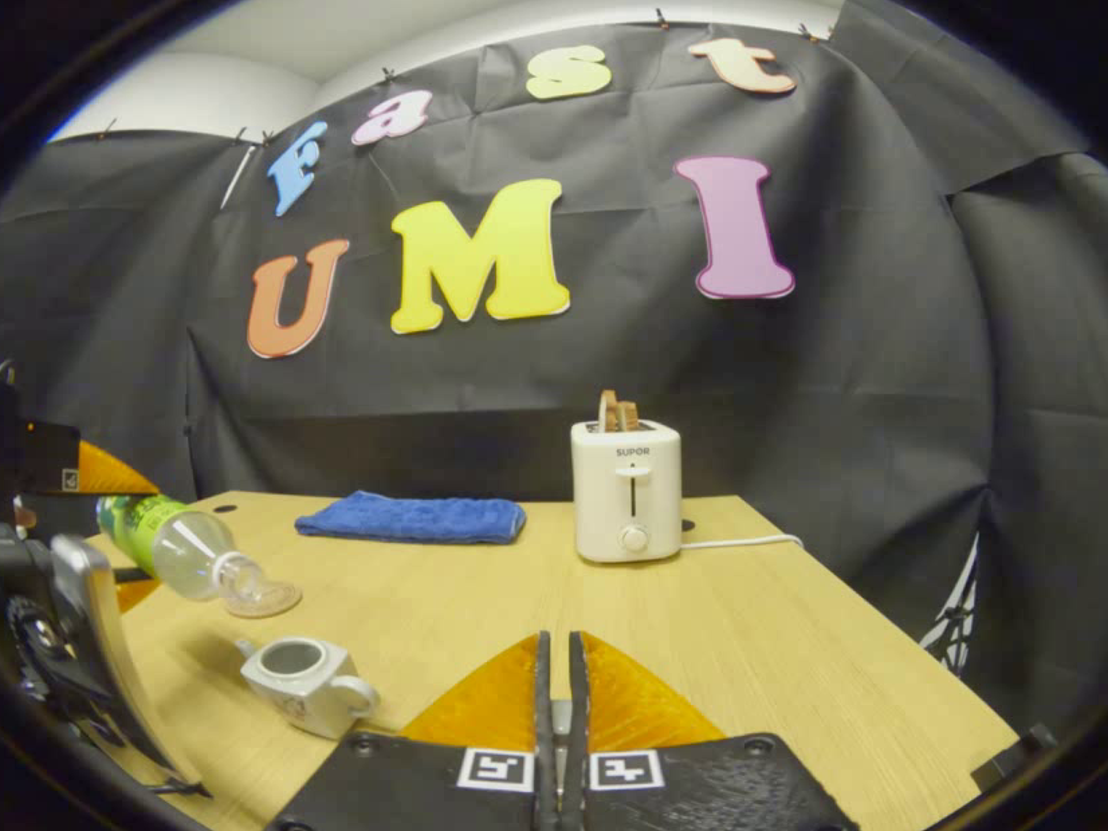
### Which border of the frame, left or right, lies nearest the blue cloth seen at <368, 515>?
left

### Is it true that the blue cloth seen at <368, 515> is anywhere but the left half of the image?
no

